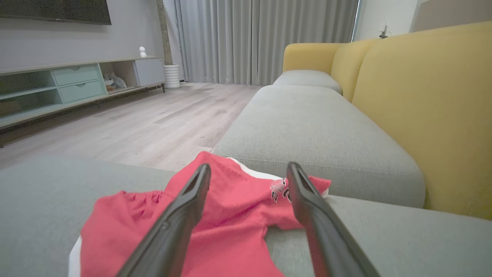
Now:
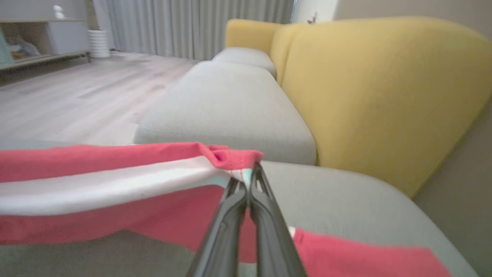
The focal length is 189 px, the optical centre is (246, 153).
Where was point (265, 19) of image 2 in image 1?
[323, 41]
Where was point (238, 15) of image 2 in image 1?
[295, 40]
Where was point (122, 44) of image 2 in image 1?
[190, 75]
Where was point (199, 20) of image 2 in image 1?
[257, 48]
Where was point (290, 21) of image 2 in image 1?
[350, 40]
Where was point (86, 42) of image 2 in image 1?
[162, 75]
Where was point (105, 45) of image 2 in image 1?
[177, 77]
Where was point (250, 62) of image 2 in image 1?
[313, 83]
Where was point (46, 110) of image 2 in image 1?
[129, 133]
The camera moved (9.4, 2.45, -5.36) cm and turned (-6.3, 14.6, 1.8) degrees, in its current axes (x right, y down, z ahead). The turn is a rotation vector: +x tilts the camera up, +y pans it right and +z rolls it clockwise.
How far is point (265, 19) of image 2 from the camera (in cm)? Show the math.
Match in image 1: (323, 41)
Lens distortion: small
With the camera's turn undone = (323, 41) rotated by (6.3, -14.6, -1.8) degrees = (271, 18)
Parallax in x = 271 - 265 = 6 px, too small to triangulate
Depth by eye ≈ 302.3 cm
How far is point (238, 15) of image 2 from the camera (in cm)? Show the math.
Match in image 1: (295, 40)
Lens distortion: small
With the camera's turn undone = (295, 40) rotated by (6.3, -14.6, -1.8) degrees = (244, 13)
Parallax in x = 244 - 238 = 6 px, too small to triangulate
Depth by eye ≈ 300.1 cm
